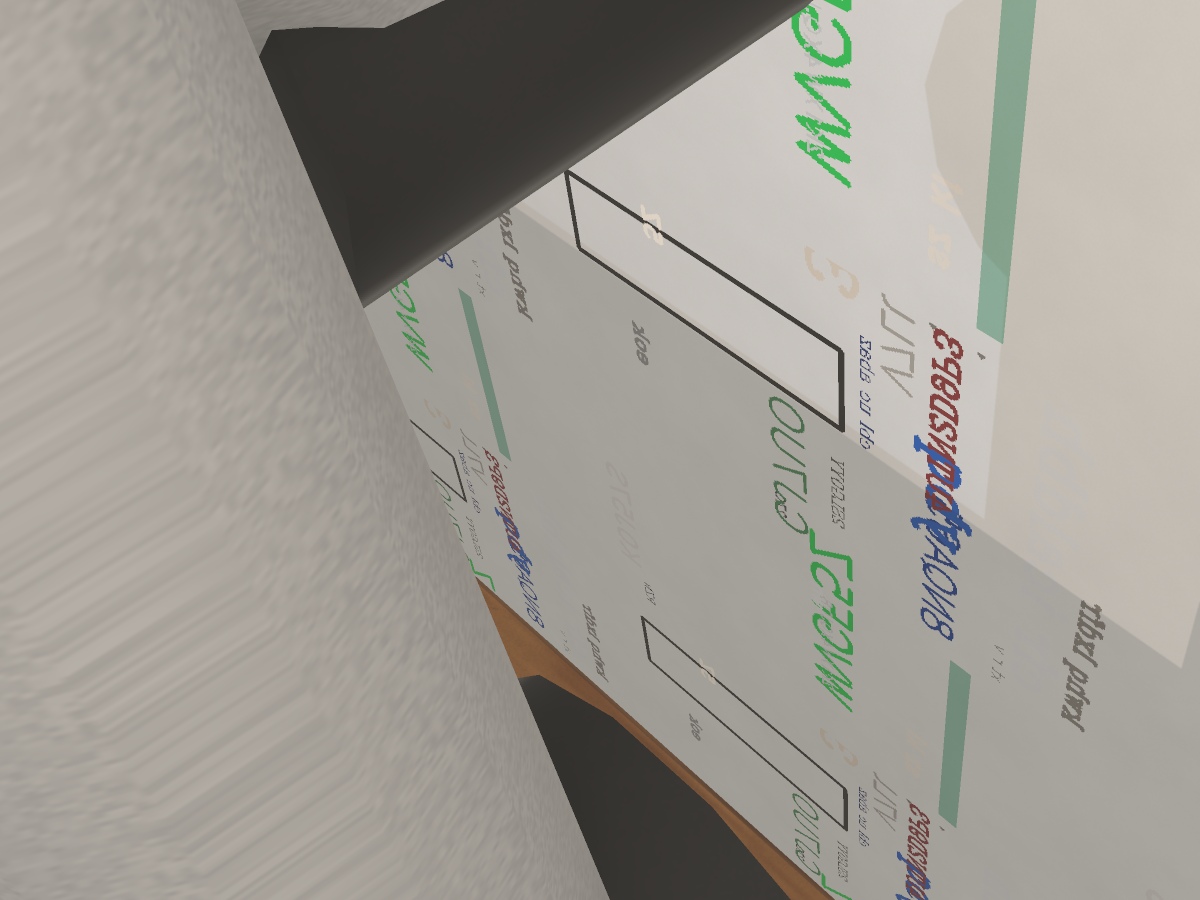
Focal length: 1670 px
Query: Is the spot at pixel column 912, row 318 or the spot at pixel column 1029, row 685 the nearer one?
Result: the spot at pixel column 912, row 318
Query: The spot at pixel column 90, row 85: less than 0.2 m from camera? (Y/N)
Result: Y
Query: Say the depth of the spot at pixel column 705, row 373. A rough figure will do.
Result: 0.73 m
Query: From where this photo was taken, how far away is the spot at pixel column 106, row 311? A rough figure will do.
Result: 0.11 m
Query: How far is it from the spot at pixel column 106, row 311 over to the spot at pixel column 1029, row 685? A rough figure will do.
Result: 0.61 m
Query: Work out how far the spot at pixel column 88, row 529 is from the camera's viewpoint. A rough figure will do.
Result: 0.12 m
